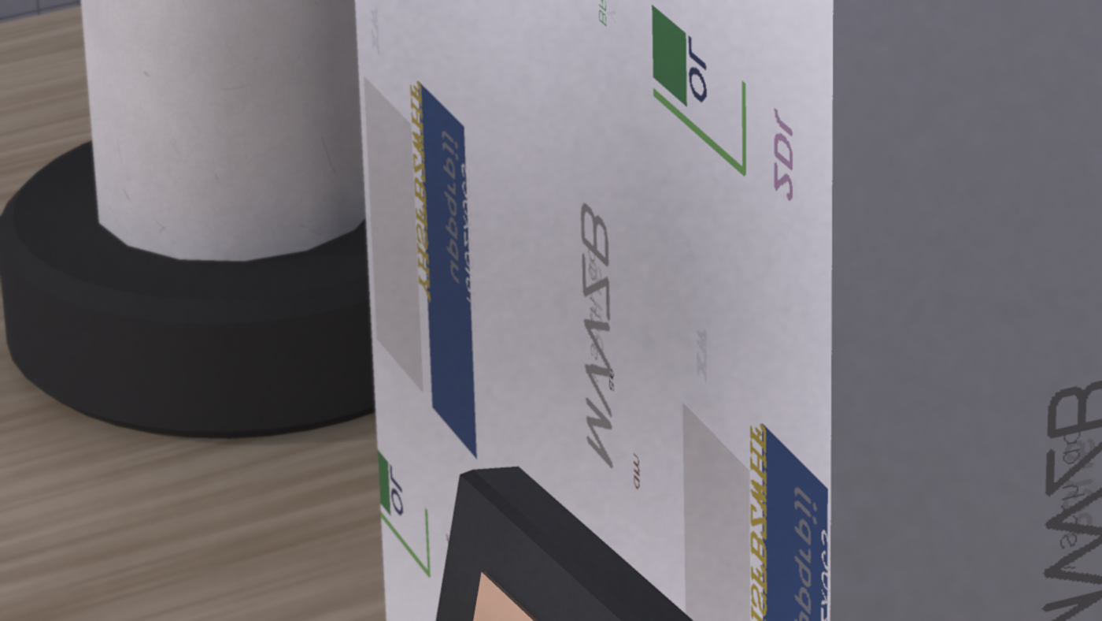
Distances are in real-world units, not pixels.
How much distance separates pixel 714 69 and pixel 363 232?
37.7 cm

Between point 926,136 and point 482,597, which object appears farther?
point 926,136

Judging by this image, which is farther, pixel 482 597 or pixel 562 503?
pixel 562 503

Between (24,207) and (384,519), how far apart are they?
8.93 inches

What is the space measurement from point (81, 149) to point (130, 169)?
2.42 inches

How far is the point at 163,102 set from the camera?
0.927 meters

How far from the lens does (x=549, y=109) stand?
0.647m

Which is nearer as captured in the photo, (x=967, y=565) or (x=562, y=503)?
(x=967, y=565)

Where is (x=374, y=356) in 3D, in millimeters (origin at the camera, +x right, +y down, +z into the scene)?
(-32, 8, 758)

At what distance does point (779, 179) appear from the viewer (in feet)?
1.865

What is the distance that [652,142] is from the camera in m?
0.609

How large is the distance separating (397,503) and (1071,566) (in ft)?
0.644

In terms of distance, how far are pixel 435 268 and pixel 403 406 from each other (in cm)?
4.1

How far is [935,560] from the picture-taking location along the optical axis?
1.920 feet

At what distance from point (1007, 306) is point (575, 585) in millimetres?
136

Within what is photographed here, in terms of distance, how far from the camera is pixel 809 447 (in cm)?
57.7

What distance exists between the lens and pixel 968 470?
58.1cm

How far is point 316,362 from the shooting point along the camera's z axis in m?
0.931

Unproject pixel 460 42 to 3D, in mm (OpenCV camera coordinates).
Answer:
(-15, -44, 680)

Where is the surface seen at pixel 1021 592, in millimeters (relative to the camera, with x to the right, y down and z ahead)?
(67, 40, 594)

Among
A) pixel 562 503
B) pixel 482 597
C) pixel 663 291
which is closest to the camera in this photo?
pixel 482 597

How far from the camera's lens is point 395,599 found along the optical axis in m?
0.775

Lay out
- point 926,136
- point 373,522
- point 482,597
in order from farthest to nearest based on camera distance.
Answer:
point 373,522 → point 926,136 → point 482,597
